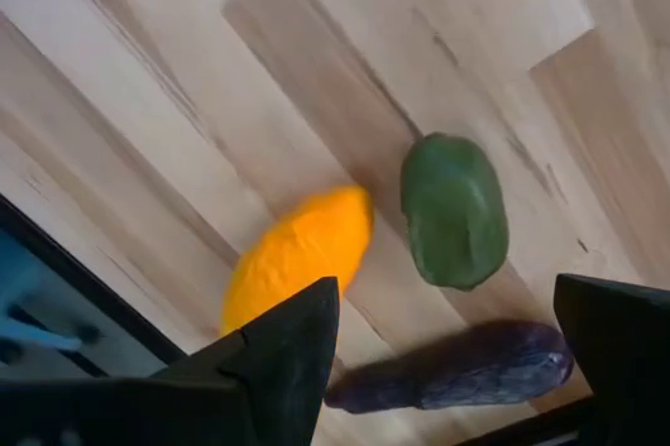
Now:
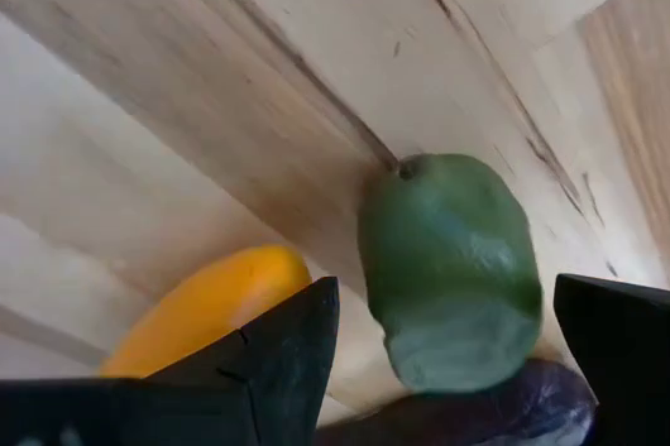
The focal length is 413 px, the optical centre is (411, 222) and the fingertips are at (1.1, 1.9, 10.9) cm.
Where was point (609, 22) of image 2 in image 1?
[550, 73]
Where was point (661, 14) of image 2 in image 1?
[581, 69]
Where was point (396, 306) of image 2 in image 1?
[417, 209]
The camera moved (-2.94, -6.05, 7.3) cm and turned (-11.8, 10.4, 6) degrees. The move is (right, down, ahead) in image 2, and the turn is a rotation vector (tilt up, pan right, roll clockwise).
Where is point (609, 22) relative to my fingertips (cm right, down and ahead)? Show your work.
Same point in image 1: (550, 73)
Lens distortion: small
With the camera's turn undone = (550, 73) rotated by (11.8, -10.4, -6) degrees = (459, -35)
Shift in x = 459 - 609 = -150 px
Pixels from centre = 459 - 411 = 48 px
Depth = (focal length · move right - pixels from centre · move ahead) / shift = (413 · (-2.94) - 48 · 7.3) / (-150) = (-1214.22 - 350.4) / (-150) = -1564.62 / (-150) = 10.4 cm
Right of the camera = (x - centre x) · depth / focal length = (609 - 411) · 10.4 / 413 = 5.0 cm
Down from the camera = (y - centre y) · depth / focal length = (22 - 222) · 10.4 / 413 = -5.0 cm
Offset = (right, down, depth) - fingertips = (5.0, -5.0, 10.4) - (1.1, 1.9, 10.9) = (3.9, -6.9, -0.5) cm
Would closing now pinch that exact spot? no
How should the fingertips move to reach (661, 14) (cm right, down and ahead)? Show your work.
Same point in image 1: (581, 69)
Lens distortion: small
With the camera's turn undone = (581, 69) rotated by (11.8, -10.4, -6) degrees = (490, -40)
Shift in x = 490 - 661 = -171 px
Pixels from centre = 490 - 411 = 79 px
Depth = (focal length · move right - pixels from centre · move ahead) / shift = (413 · (-2.94) - 79 · 7.3) / (-171) = (-1214.22 - 576.7) / (-171) = -1790.92 / (-171) = 10.5 cm
Right of the camera = (x - centre x) · depth / focal length = (661 - 411) · 10.5 / 413 = 6.4 cm
Down from the camera = (y - centre y) · depth / focal length = (14 - 222) · 10.5 / 413 = -5.3 cm
Offset = (right, down, depth) - fingertips = (6.4, -5.3, 10.5) - (1.1, 1.9, 10.9) = (5.3, -7.2, -0.4) cm
Would closing now pinch that exact spot? no
